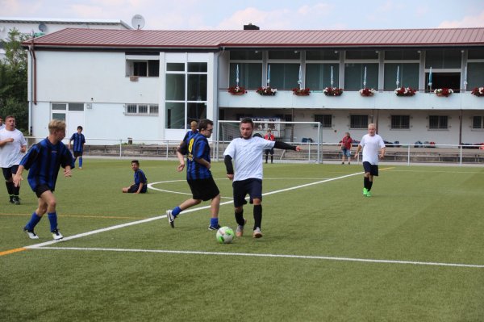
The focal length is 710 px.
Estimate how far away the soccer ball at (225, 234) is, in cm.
982.8
